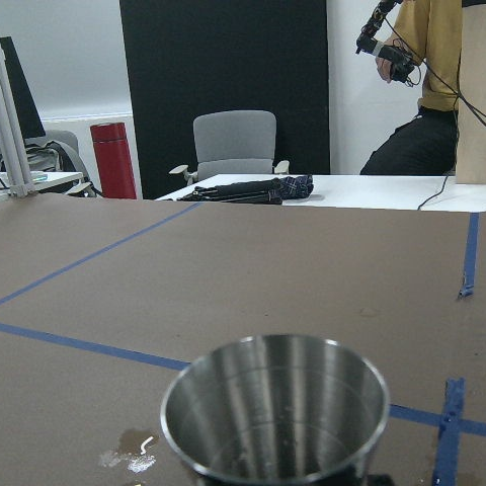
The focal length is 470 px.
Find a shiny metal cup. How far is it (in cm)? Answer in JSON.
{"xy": [268, 410], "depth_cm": 12.3}
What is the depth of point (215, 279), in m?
0.457
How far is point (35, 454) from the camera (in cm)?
25.3
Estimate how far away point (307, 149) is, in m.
2.452
